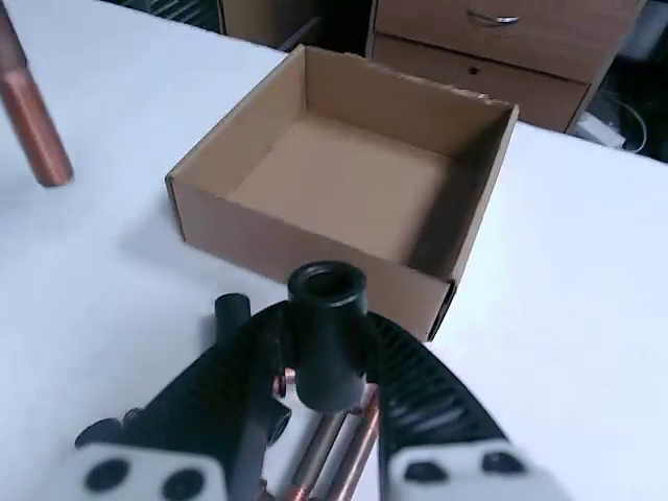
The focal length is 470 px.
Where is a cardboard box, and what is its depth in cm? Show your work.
Position in the image: (293, 245)
Edge pixels: (220, 121), (478, 226)
Apparent size = sqrt((478 - 220)^2 + (226 - 121)^2) = 279 px
True size ≈ 15.7 cm
Depth = focal length * true size / apparent size = 470 * 15.7 / 279 = 26.4 cm
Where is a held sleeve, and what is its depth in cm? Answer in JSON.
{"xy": [326, 365], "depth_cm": 12.7}
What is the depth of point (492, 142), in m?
0.323
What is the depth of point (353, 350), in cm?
12.8
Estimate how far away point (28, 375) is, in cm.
21.3
